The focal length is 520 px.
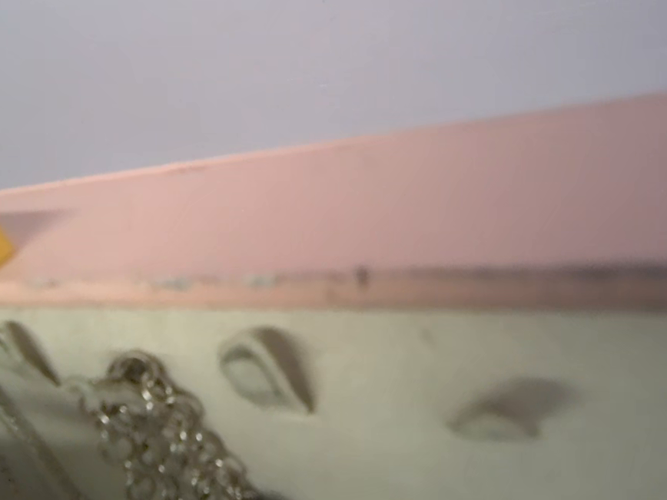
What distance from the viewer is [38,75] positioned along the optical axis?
1.314 ft

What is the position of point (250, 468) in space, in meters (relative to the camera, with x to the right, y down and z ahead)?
(-0.015, 0.036, 0.089)

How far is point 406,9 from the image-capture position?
32.5 cm

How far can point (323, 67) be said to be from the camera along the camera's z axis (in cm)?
35.7

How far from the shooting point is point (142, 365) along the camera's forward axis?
3.14 inches

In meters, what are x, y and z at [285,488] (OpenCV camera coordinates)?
(-0.009, 0.039, 0.089)

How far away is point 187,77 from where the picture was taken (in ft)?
1.25

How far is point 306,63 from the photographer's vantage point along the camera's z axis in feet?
1.17

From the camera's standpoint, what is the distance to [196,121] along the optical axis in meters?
0.41

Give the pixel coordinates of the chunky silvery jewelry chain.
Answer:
(174,458)

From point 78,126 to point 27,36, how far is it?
0.269 ft

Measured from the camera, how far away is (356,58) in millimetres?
350
